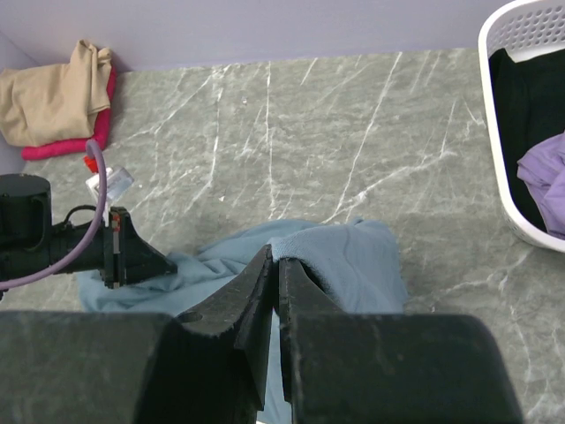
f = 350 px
The estimated depth of the spot at x=121, y=162 from the camera is 68.5 centimetres.
Of the two, the spot at x=166, y=178 and the spot at x=502, y=227, the farther is the spot at x=166, y=178.
For the spot at x=103, y=132 versus the spot at x=81, y=277, the deeper object is the spot at x=103, y=132.
Between the spot at x=276, y=386 and the spot at x=212, y=108, the greater distance from the camera belongs to the spot at x=212, y=108.
